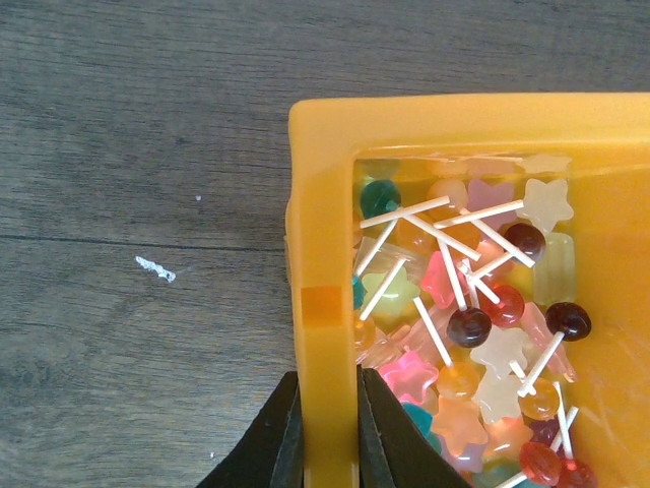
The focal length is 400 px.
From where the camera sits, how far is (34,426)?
0.455ft

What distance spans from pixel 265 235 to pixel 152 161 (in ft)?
0.151

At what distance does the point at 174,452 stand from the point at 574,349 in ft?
0.499

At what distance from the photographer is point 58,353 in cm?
13.8

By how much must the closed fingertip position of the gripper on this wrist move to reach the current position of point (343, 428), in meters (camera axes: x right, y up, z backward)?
(0.002, 0.001, 0.022)

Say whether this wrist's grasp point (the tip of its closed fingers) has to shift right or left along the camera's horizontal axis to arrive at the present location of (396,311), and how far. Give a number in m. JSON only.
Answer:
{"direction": "right", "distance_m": 0.023}

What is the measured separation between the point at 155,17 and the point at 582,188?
15.7 centimetres

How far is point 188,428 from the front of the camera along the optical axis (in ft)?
0.477

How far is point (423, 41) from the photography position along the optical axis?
14.4 centimetres

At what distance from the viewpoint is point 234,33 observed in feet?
0.446

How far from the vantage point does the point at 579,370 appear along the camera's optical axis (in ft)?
0.472

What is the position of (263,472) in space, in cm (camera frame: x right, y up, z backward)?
(-0.9, -3.0, -5.3)

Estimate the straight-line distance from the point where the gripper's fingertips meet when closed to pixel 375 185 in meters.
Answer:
0.068

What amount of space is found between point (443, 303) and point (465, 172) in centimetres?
4.5

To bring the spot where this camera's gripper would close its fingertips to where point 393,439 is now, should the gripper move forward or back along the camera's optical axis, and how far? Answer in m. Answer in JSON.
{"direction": "back", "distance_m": 0.035}

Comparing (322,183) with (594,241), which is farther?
(594,241)

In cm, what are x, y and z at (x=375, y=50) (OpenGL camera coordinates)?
(1.7, 7.1, -14.2)

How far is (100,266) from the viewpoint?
137 millimetres

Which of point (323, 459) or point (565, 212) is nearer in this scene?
point (323, 459)

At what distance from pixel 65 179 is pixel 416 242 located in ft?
0.397

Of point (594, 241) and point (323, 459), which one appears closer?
point (323, 459)

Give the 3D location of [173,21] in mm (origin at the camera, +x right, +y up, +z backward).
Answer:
(-53, 76, -133)

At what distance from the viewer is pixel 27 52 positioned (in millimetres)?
129

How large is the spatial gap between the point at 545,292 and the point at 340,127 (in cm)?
11.5

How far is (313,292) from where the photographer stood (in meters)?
0.067
